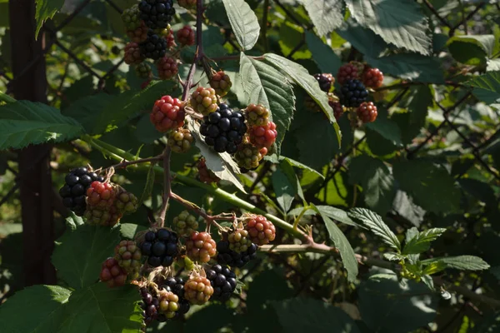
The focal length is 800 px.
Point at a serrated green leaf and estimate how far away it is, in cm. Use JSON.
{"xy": [268, 91], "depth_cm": 34.9}
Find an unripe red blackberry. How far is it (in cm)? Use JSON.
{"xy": [167, 113], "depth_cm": 32.7}
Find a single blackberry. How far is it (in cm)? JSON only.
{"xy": [77, 188], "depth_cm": 33.5}
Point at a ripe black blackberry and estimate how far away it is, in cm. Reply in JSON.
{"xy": [223, 129], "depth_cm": 32.2}
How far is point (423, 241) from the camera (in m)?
0.415
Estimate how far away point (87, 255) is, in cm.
36.6
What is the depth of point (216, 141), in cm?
32.4
